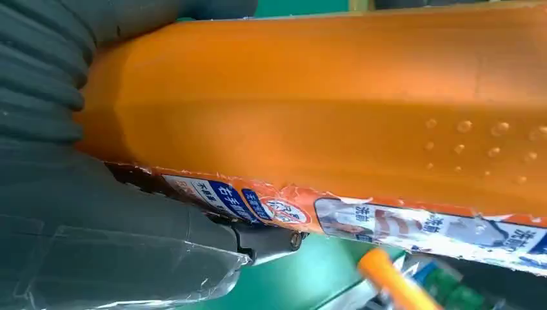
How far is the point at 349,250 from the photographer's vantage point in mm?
630

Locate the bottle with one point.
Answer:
[322, 110]
